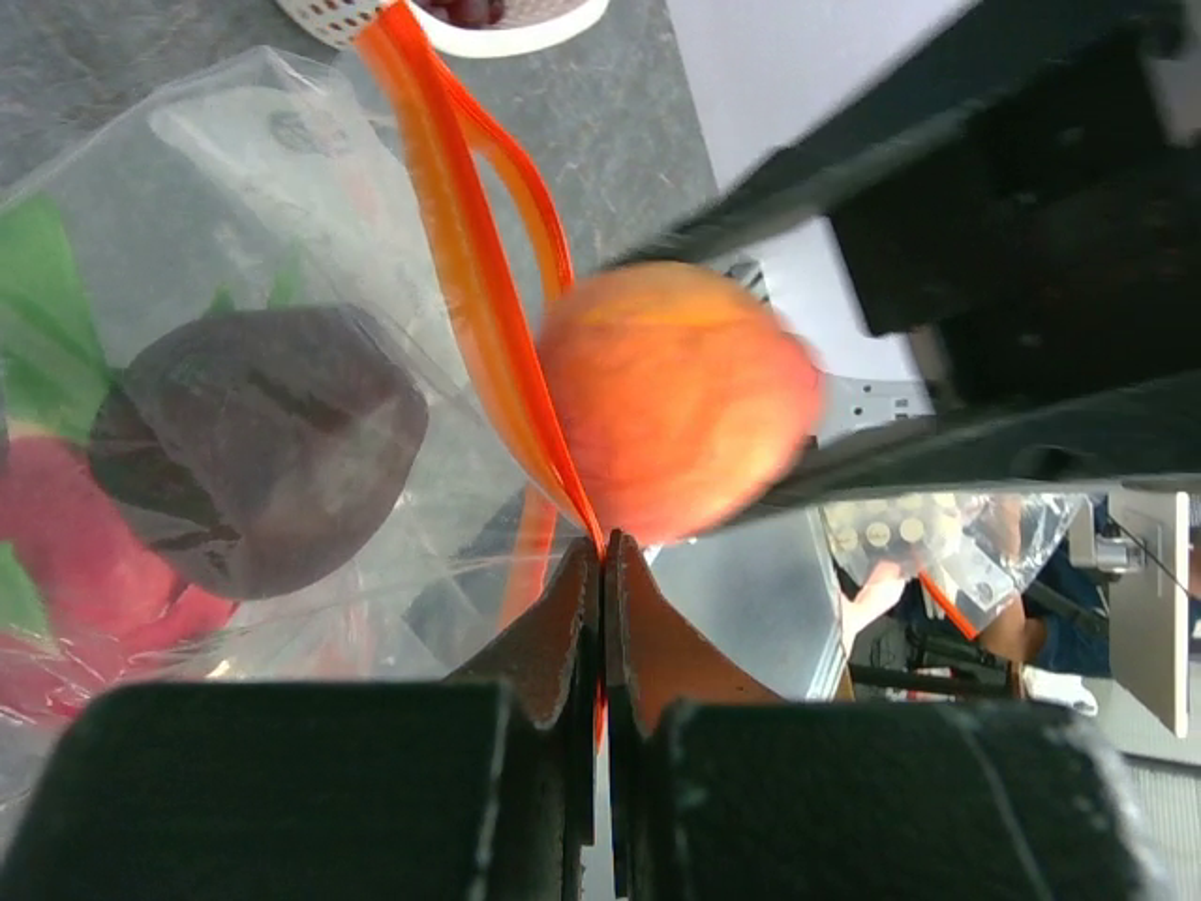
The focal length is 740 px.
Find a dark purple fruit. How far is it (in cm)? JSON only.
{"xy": [254, 451], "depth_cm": 30.6}
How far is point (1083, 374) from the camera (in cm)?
16.1
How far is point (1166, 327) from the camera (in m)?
0.147
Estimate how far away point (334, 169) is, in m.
0.370
